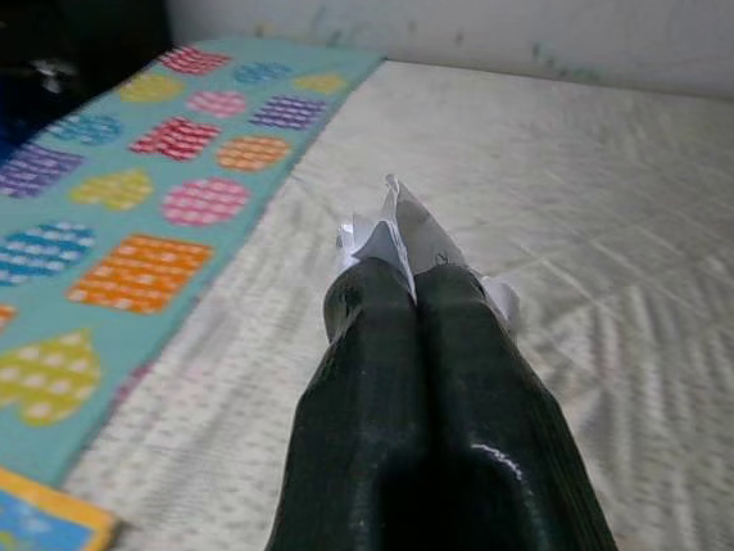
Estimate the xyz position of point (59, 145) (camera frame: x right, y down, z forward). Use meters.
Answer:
(-0.534, -0.225, 0.902)

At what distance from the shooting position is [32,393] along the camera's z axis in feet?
1.717

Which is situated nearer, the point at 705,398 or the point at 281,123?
the point at 705,398

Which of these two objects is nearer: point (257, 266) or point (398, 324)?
point (398, 324)

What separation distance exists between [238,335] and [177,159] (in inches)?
16.73

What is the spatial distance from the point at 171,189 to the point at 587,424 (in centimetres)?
65.7

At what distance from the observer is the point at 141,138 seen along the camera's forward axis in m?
0.924

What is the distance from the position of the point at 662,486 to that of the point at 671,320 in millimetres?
226

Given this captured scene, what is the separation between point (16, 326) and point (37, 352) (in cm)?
5.8

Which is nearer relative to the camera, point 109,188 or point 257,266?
point 257,266

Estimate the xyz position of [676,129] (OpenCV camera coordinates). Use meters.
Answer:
(0.604, -0.285, 1.011)

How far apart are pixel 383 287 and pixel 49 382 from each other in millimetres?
567

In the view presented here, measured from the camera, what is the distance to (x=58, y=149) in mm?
895

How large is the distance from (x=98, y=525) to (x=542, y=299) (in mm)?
506

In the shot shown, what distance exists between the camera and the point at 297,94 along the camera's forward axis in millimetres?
1081

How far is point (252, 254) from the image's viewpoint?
27.32 inches

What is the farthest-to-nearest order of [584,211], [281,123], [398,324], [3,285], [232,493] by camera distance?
1. [281,123]
2. [584,211]
3. [3,285]
4. [232,493]
5. [398,324]

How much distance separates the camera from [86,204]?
2.544 feet

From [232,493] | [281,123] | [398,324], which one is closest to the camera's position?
[398,324]

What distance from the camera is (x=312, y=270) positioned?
672mm

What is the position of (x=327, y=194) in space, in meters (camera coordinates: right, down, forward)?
(-0.060, -0.124, 0.809)

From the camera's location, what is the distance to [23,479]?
0.447 m

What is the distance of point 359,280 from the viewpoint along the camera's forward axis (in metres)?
0.086
